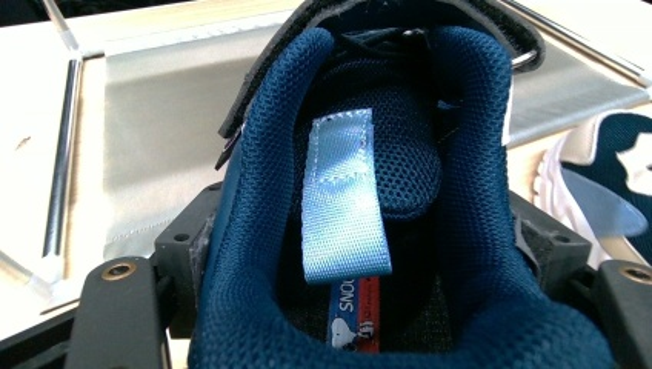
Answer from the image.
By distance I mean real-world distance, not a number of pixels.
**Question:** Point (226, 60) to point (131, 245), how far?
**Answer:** I get 7.8 inches.

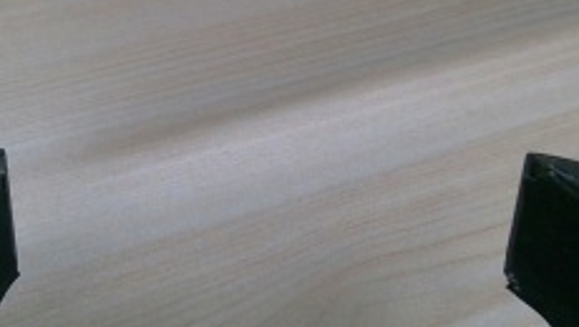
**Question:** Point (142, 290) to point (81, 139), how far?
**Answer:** I get 1.7 inches.

